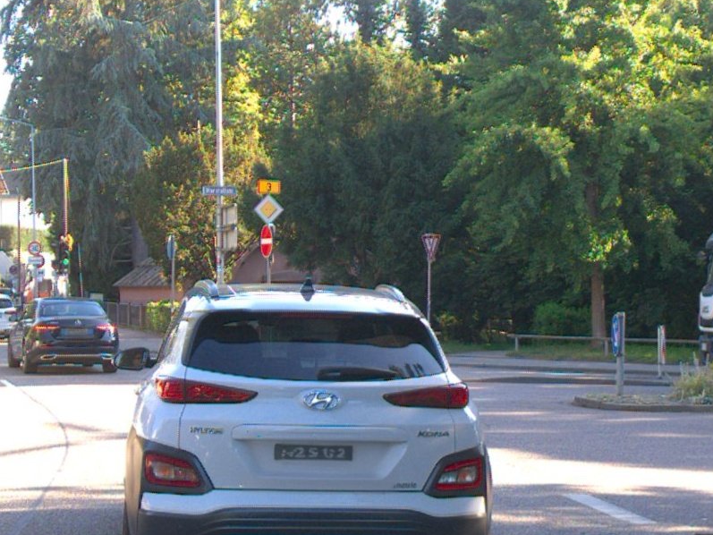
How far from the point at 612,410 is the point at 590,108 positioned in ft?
66.8

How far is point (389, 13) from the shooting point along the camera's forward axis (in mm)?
78115

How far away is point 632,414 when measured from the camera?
19571 millimetres

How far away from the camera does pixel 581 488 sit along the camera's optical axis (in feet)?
39.4

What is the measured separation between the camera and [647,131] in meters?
37.3

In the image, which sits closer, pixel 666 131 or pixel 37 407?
pixel 37 407

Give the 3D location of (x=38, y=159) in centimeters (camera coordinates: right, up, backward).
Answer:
(-1451, 468, -6581)

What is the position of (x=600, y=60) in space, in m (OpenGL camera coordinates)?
(6.69, 5.40, -39.71)

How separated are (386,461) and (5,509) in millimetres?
4564

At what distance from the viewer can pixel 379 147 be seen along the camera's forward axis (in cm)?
4052

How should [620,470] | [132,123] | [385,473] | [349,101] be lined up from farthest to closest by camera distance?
[132,123] → [349,101] → [620,470] → [385,473]

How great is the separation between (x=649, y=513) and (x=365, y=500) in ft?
16.3

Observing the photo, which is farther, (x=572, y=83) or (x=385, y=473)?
(x=572, y=83)

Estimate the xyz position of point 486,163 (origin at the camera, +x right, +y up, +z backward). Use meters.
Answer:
(3.73, 2.85, -41.58)

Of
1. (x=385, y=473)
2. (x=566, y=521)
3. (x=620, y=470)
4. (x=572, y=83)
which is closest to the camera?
(x=385, y=473)

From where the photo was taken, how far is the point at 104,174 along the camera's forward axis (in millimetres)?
63746

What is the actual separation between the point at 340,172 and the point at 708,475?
28107 millimetres

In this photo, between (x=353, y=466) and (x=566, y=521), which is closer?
(x=353, y=466)

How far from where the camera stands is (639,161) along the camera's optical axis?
40032mm

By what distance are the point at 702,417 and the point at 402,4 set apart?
61.1m

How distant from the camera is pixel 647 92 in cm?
3844

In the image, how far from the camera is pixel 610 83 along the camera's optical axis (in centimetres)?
3891

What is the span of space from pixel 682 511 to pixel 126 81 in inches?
2318
